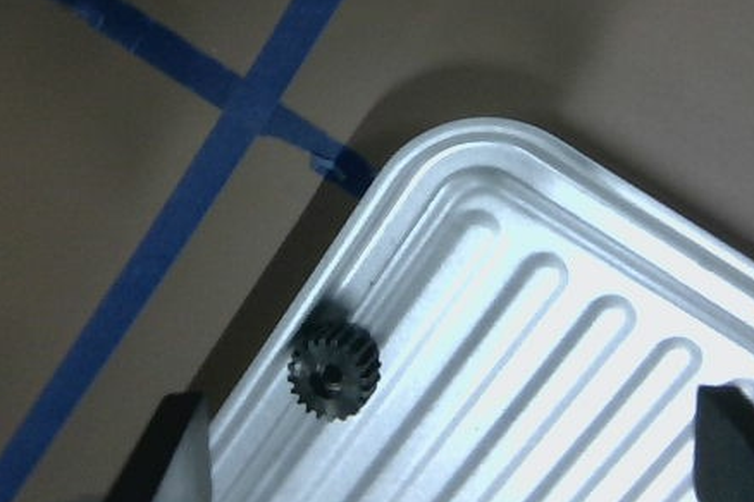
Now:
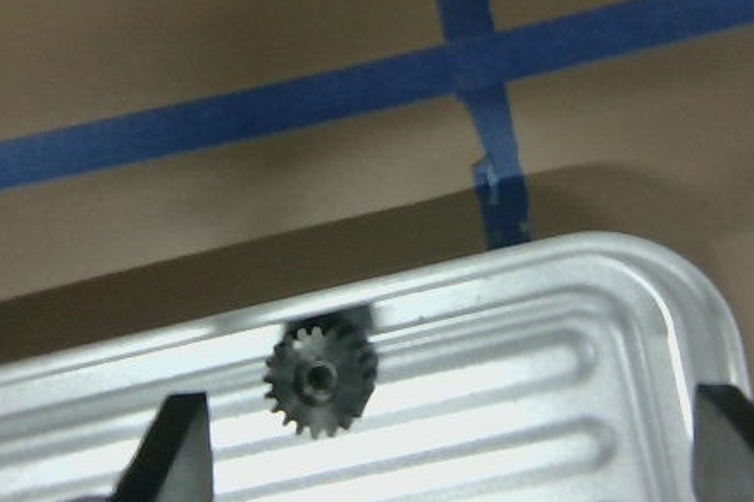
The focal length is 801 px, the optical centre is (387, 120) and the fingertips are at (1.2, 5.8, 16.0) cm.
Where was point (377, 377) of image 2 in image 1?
[375, 342]
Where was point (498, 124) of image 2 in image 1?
[300, 129]
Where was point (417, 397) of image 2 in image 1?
[412, 337]
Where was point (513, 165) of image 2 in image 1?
[334, 145]
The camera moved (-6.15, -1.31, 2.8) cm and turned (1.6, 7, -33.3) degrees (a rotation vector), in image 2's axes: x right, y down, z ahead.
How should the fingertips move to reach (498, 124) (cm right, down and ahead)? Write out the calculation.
Same point in image 1: (300, 129)
Lens distortion: small
Corrected for the turn = (300, 129) rotated by (-1.6, -7, 33.3) degrees = (208, 72)
Shift in x = 208 - 498 = -290 px
Pixels from centre = 208 - 387 = -179 px
Depth = (focal length * move right - pixels from centre * move ahead) / shift = (801 * (-6.15) - (-179) * 2.8) / (-290) = (-4926.15 - (-501.2)) / (-290) = -4424.95 / (-290) = 15.3 cm
Right of the camera = (x - centre x) * depth / focal length = (498 - 387) * 15.3 / 801 = 2.1 cm
Down from the camera = (y - centre y) * depth / focal length = (124 - 120) * 15.3 / 801 = 0.1 cm
From the fingertips = (right, down, depth) - fingertips = (2.1, 0.1, 15.3) - (1.2, 5.8, 16.0) = (0.9, -5.7, -0.7) cm
If I closed now, would that point be between the fingertips? no
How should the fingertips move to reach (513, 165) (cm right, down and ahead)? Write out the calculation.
Same point in image 1: (334, 145)
Lens distortion: small
Corrected for the turn = (334, 145) rotated by (-1.6, -7, 33.3) degrees = (228, 105)
Shift in x = 228 - 513 = -285 px
Pixels from centre = 228 - 387 = -159 px
Depth = (focal length * move right - pixels from centre * move ahead) / shift = (801 * (-6.15) - (-159) * 2.8) / (-285) = (-4926.15 - (-445.2)) / (-285) = -4480.95 / (-285) = 15.7 cm
Right of the camera = (x - centre x) * depth / focal length = (513 - 387) * 15.7 / 801 = 2.5 cm
Down from the camera = (y - centre y) * depth / focal length = (165 - 120) * 15.7 / 801 = 0.9 cm
From the fingertips = (right, down, depth) - fingertips = (2.5, 0.9, 15.7) - (1.2, 5.8, 16.0) = (1.3, -4.9, -0.3) cm
If I closed now, would that point be between the fingertips? no
